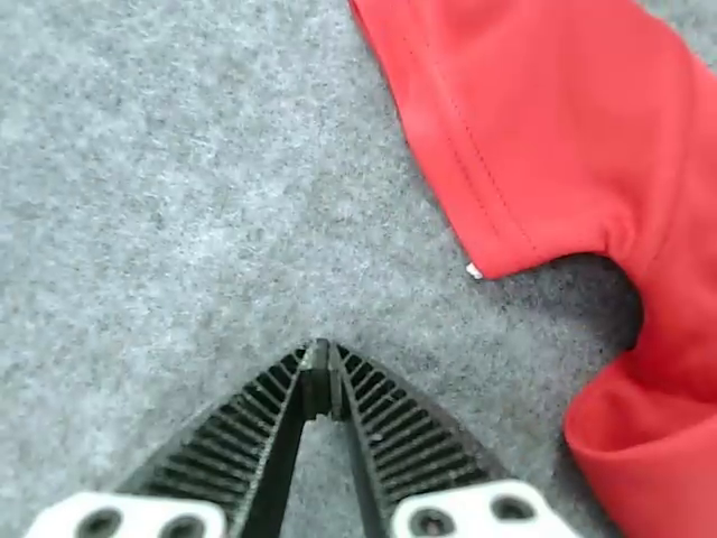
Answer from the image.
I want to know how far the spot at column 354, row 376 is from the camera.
Somewhere near 11.3 cm.
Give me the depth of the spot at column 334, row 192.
About 15.1 cm.
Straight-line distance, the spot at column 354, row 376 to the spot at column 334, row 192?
approx 6.0 cm
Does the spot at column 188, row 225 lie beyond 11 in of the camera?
No.
